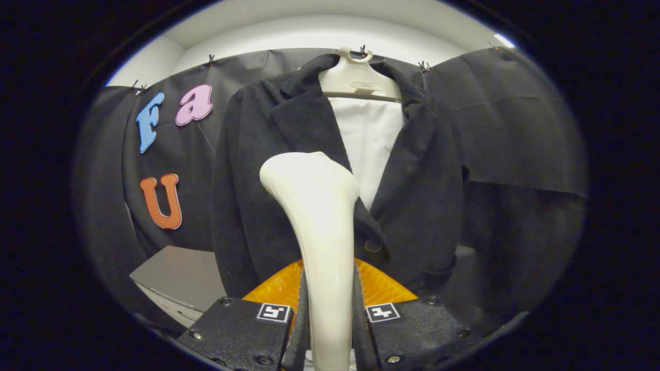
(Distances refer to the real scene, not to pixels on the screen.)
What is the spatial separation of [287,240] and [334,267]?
0.092 meters

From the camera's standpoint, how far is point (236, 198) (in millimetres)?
186

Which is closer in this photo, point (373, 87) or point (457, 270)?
point (373, 87)

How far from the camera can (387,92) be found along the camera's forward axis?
22.2cm

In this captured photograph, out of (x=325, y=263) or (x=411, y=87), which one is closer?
(x=325, y=263)

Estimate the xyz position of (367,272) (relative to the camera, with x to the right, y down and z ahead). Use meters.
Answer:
(0.027, 0.073, 0.110)

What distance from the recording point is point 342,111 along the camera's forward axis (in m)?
0.202

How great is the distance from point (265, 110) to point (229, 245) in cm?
19.8

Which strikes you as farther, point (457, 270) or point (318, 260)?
point (457, 270)

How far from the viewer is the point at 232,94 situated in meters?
0.523

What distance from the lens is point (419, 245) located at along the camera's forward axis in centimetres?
21.7

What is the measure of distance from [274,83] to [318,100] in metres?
0.080

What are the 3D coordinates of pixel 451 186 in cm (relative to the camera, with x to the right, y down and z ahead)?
(19.2, 0.1, 22.6)

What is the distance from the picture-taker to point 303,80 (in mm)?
186

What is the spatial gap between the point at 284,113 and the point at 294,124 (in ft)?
0.069

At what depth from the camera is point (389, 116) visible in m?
0.214

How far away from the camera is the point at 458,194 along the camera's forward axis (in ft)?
0.752

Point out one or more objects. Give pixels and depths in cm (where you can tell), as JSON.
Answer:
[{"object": "cream plastic hanger", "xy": [360, 80]}, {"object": "dark round button", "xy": [372, 245], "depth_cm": 19.5}, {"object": "grey flat-topped box", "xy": [182, 275]}]
